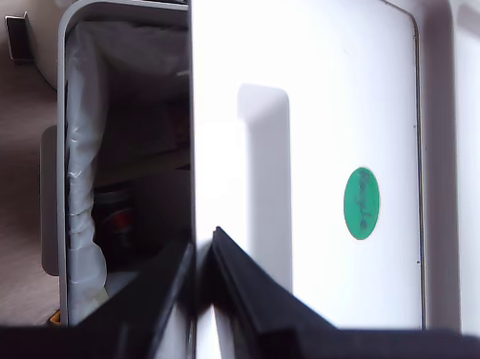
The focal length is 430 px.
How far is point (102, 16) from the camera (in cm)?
28.0
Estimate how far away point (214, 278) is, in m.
0.115
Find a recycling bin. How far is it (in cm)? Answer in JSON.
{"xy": [66, 109], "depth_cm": 26.7}
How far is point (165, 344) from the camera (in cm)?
8.3
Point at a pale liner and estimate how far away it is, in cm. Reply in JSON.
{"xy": [79, 195], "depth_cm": 26.4}
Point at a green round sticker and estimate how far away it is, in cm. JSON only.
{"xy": [361, 201], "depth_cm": 20.9}
